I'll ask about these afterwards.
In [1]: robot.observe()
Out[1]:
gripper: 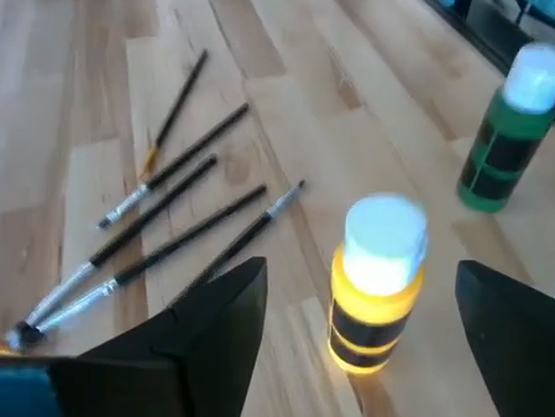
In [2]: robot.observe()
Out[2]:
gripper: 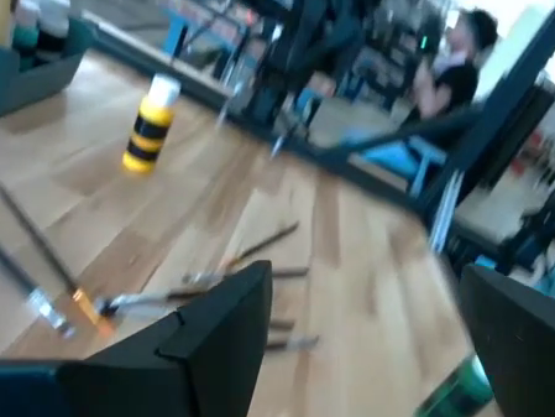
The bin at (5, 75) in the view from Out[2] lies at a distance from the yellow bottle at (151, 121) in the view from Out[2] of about 5 inches.
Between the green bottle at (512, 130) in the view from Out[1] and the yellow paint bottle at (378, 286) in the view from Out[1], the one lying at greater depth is the green bottle.
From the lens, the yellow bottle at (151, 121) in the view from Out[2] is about 16 inches away.
